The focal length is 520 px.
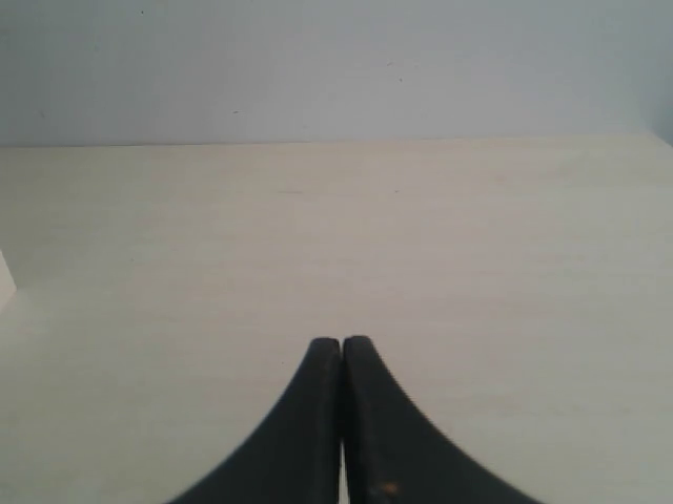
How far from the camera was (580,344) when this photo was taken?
1.224ft

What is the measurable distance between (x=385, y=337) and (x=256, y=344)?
0.10 m

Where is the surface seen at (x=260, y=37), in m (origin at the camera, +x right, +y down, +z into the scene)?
(-0.089, -0.234, 0.625)

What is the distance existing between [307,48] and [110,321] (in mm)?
399

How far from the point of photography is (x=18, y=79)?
0.65 metres

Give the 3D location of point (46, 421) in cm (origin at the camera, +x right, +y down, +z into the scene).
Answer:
(-17.8, 11.8, 32.3)

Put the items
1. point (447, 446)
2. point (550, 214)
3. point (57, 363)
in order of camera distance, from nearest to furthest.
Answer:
point (447, 446), point (57, 363), point (550, 214)

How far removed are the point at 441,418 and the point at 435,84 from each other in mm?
456

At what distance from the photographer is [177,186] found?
0.58 metres

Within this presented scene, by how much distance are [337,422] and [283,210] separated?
0.45 metres

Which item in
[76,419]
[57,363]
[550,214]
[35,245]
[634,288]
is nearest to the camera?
[76,419]

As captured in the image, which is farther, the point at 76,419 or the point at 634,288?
the point at 634,288

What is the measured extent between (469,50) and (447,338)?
15.86 inches

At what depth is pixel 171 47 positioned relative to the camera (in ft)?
2.07

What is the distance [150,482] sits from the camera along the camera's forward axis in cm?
28.9

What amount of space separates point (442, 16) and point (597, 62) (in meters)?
0.20

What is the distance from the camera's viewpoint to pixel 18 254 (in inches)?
18.53

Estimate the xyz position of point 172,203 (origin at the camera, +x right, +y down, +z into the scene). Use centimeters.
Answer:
(-17.1, -3.0, 55.0)

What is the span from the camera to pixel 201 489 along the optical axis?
6.4 centimetres

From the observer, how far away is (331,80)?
2.146 feet

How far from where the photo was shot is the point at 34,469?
11.65 inches

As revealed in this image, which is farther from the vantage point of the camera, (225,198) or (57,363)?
(225,198)
